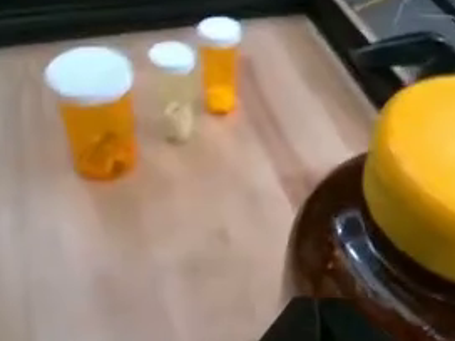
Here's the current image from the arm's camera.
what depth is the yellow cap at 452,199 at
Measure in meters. The yellow cap at 452,199 sits about 0.114 m away.
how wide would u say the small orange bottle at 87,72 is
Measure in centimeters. About 4.0 cm across.
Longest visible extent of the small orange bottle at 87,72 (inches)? Estimated 3.0 in.
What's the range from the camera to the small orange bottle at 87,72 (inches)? The camera is 11.5 in from the small orange bottle at 87,72.
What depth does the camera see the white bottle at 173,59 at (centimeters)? It's 31.6 cm away.
